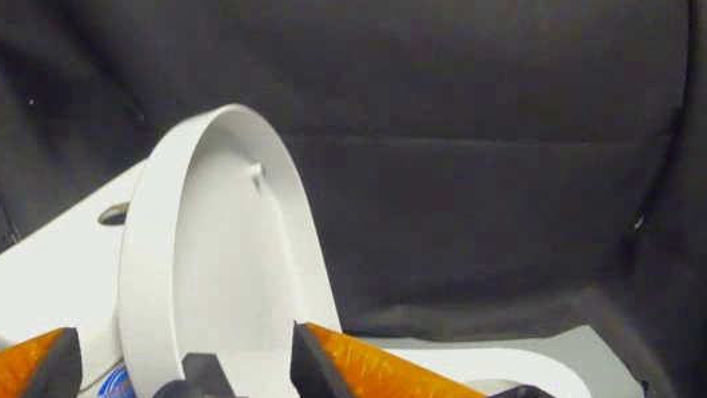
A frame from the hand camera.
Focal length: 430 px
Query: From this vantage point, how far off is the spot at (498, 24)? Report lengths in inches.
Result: 30.5 in
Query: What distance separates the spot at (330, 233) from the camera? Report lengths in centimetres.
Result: 101.4 cm
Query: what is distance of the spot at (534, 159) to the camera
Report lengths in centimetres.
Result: 93.5 cm
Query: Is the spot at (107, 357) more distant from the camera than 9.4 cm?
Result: Yes
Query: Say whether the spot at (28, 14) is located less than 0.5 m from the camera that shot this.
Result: No
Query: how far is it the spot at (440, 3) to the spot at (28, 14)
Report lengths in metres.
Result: 0.894 m
